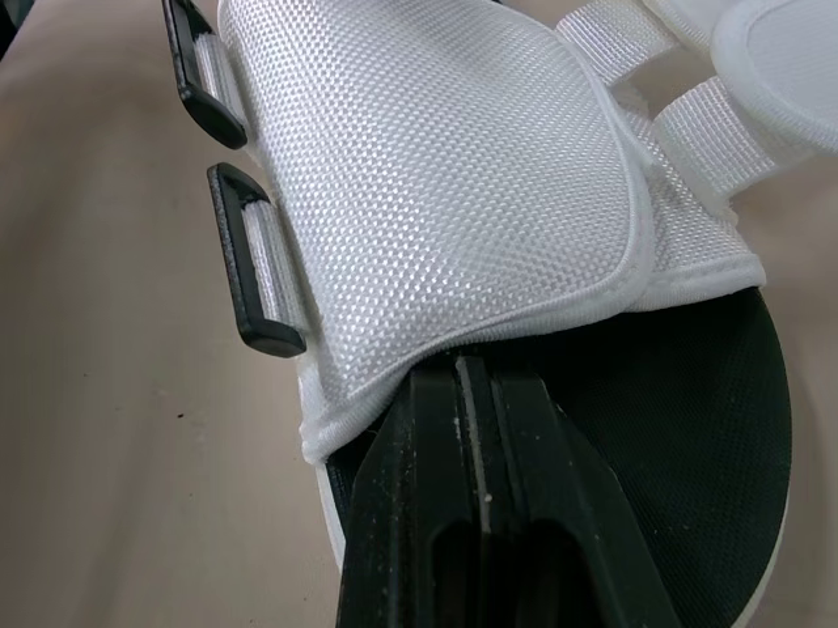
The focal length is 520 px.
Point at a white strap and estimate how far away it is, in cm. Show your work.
Location: (720, 149)
Edge pixels: (687, 92), (759, 181)
Span in pixels = √((759 - 687)² + (181 - 92)²) = 114 px
Real span ≈ 2.7 cm
Distance = focal length · real span / span in pixels = 520 · 2.7 / 114 = 12.3 cm
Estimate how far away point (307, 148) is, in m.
0.10
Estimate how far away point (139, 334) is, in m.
0.18
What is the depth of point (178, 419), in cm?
16.5
